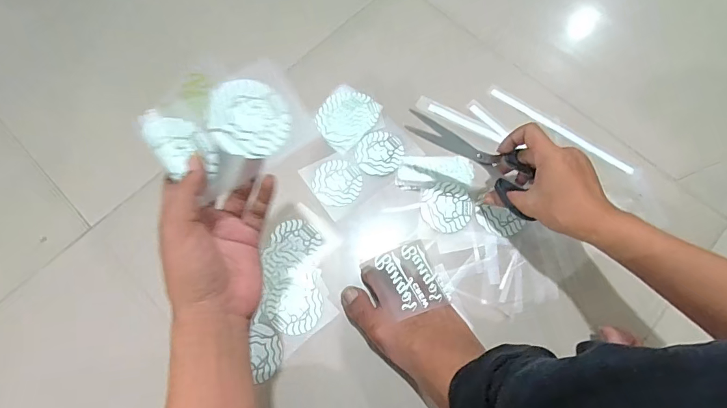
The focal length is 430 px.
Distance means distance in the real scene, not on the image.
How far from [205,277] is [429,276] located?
288 millimetres

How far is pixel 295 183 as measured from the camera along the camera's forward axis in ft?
1.932

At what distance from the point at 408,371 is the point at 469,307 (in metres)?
0.112

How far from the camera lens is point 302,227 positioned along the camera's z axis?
571mm

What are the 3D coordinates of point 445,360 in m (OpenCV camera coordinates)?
(0.084, 0.160, 0.442)

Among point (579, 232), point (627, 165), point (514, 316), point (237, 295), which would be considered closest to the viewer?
point (237, 295)

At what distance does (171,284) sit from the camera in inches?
12.91

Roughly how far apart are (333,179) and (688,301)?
409mm

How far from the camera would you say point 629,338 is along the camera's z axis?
0.486 m

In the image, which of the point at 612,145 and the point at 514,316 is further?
the point at 612,145

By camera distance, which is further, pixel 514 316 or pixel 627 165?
pixel 627 165

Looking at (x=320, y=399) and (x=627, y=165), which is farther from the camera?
(x=627, y=165)

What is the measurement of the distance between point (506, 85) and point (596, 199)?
25.3 cm

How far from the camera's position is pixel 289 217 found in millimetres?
574

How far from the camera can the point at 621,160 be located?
59.6 cm

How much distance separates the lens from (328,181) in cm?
59.3

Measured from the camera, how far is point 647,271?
1.348ft

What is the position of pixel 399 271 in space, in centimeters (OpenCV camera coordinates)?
(4.4, 8.3, 52.5)

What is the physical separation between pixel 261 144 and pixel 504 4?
50.4 centimetres

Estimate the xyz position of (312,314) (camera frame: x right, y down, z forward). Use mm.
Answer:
(-63, 137, 536)

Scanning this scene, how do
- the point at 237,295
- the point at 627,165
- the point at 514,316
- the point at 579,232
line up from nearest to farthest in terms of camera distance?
the point at 237,295
the point at 579,232
the point at 514,316
the point at 627,165

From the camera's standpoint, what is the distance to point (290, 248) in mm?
562

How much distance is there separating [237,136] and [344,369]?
30.9 cm
